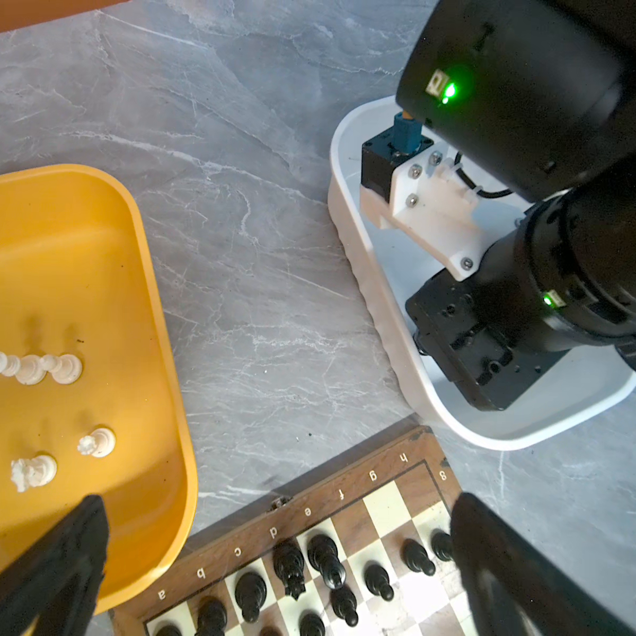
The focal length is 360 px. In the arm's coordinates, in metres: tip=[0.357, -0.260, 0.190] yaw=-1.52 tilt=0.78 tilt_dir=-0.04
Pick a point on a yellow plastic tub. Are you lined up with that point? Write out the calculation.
Yellow plastic tub: at (9, 263)
Where the gripper would land if lowered vertically: (256, 465)
Error right in the picture ≈ -0.193 m
Error up in the picture ≈ 0.139 m
Picture right, in the arm's axes = (cos(yaw), sin(yaw)) = (cos(-1.52), sin(-1.52)) = (0.051, -0.999)
Picture up, in the arm's axes = (-sin(yaw), cos(yaw)) = (0.999, 0.051)
Move = error right · picture right + error up · picture up = -0.193 · (0.051, -0.999) + 0.139 · (0.999, 0.051) = (0.129, 0.200) m
Target = tip + move = (0.357, -0.260) + (0.129, 0.200) = (0.486, -0.060) m
Distance to move = √(0.129² + 0.200²) = 0.238 m
Lined up (within 0.02 m)? 0.238 ≥ 0.02, so no
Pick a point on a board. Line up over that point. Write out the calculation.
Board: at (383, 500)
Where the gripper would land if lowered vertically: (256, 465)
Error right in the picture ≈ 0.088 m
Error up in the picture ≈ -0.021 m
Picture right, in the arm's axes = (cos(yaw), sin(yaw)) = (cos(-1.52), sin(-1.52)) = (0.051, -0.999)
Picture up, in the arm's axes = (-sin(yaw), cos(yaw)) = (0.999, 0.051)
Move = error right · picture right + error up · picture up = 0.088 · (0.051, -0.999) + (-0.021) · (0.999, 0.051) = (-0.016, -0.089) m
Target = tip + move = (0.357, -0.260) + (-0.016, -0.089) = (0.341, -0.349) m
Distance to move = √((-0.016)² + (-0.089)²) = 0.090 m
Lined up before moving (within 0.02 m)? 0.090 ≥ 0.02, so no
